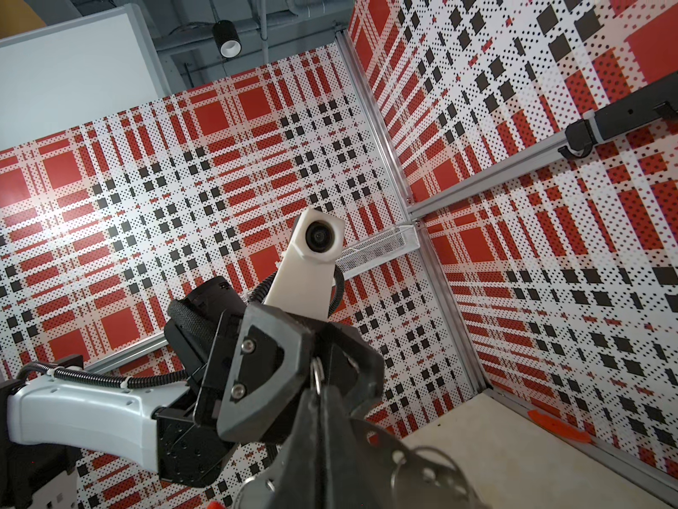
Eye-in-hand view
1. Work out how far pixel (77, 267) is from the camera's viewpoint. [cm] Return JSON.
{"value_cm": 62.8}
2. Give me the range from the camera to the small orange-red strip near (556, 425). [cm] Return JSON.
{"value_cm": 57.9}
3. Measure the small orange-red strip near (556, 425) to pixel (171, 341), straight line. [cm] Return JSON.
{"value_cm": 69.2}
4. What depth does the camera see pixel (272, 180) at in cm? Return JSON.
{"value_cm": 73.4}
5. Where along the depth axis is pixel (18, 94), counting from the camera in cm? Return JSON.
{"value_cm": 65.1}
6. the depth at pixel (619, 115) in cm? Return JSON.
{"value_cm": 30.1}
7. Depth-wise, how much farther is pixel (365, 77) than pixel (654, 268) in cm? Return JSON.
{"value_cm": 40.5}
